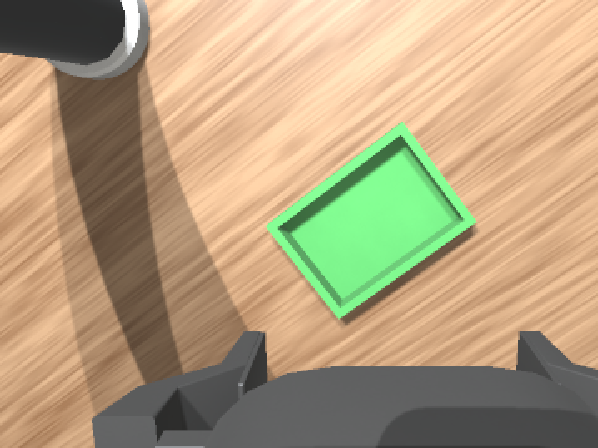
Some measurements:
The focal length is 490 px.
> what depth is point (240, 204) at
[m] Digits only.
0.42
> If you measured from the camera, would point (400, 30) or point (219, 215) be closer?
point (400, 30)
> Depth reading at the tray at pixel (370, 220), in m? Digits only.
0.40
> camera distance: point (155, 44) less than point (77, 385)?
Yes.
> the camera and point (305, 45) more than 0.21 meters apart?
Yes.
